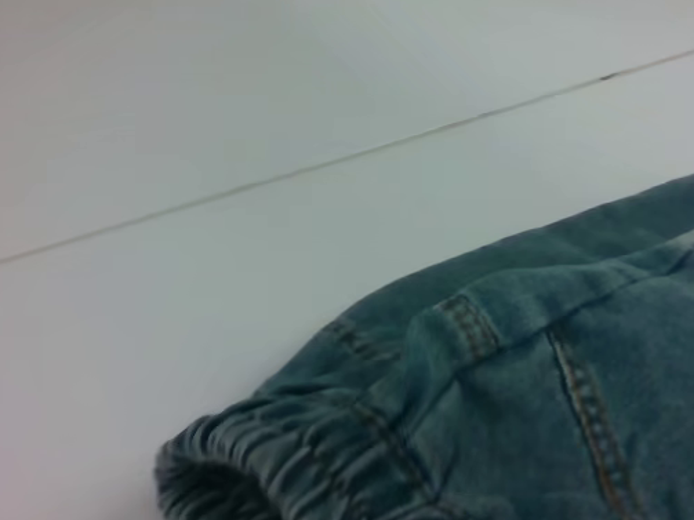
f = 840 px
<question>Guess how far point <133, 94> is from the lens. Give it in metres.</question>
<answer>The camera is 0.556 m from point <133, 94>.</answer>
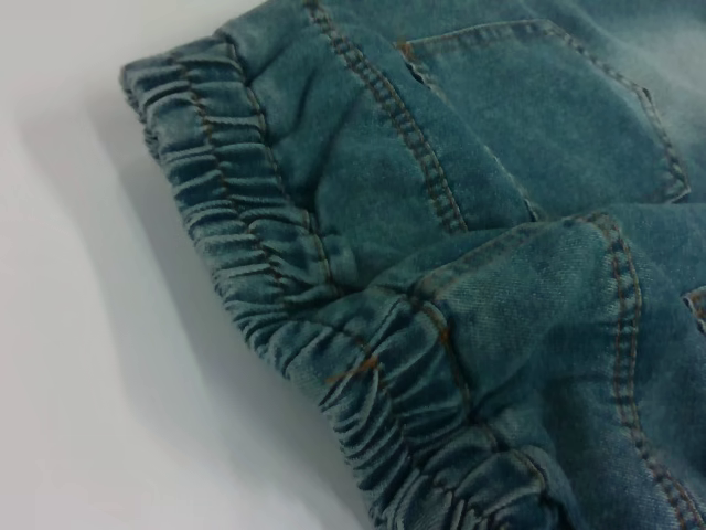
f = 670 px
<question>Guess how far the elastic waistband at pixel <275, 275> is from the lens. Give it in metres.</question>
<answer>The camera is 0.215 m from the elastic waistband at pixel <275, 275>.</answer>
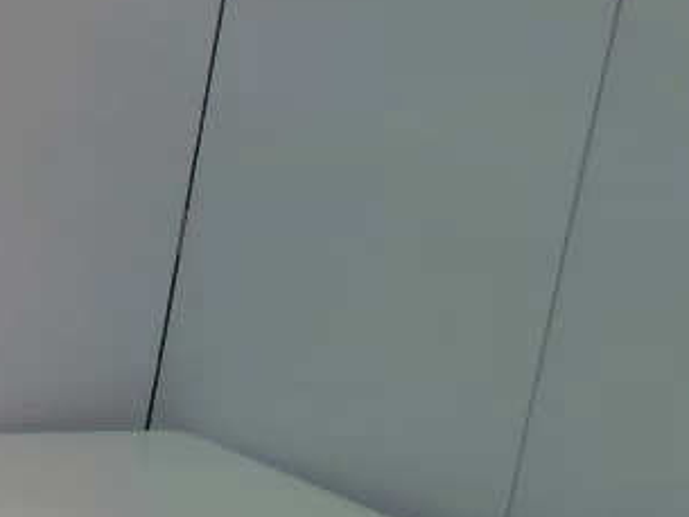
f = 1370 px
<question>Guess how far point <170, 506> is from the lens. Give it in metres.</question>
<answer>The camera is 1.019 m from point <170, 506>.</answer>
